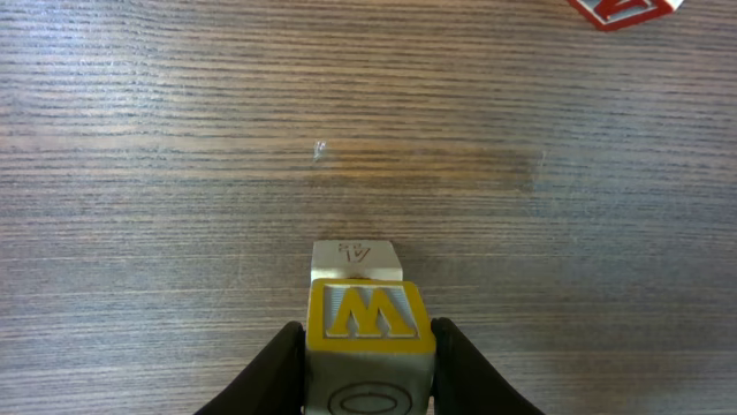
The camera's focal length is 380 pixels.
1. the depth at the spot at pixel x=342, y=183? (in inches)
5.7
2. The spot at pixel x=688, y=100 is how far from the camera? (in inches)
5.9
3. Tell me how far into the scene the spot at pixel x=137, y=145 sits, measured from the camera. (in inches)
5.3
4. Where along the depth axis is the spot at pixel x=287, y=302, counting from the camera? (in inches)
6.1
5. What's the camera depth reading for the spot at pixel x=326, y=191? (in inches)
5.7
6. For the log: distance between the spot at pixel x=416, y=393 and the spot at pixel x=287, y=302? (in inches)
3.4
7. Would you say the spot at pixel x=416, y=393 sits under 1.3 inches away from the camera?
No.
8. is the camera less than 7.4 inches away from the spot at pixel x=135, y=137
Yes.
